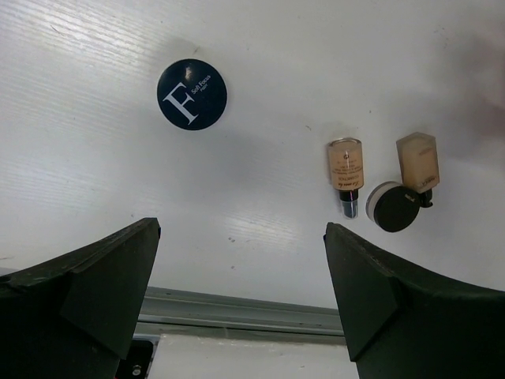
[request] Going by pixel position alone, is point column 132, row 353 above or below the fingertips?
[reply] below
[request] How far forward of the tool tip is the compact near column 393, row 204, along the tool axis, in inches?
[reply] 6.0in
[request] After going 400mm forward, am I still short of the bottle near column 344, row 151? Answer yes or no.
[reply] no
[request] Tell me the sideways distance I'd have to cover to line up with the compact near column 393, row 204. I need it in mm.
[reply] right: 181mm
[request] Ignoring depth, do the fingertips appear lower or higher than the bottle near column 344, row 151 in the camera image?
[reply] lower
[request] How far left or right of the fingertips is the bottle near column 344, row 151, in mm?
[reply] right: 104mm
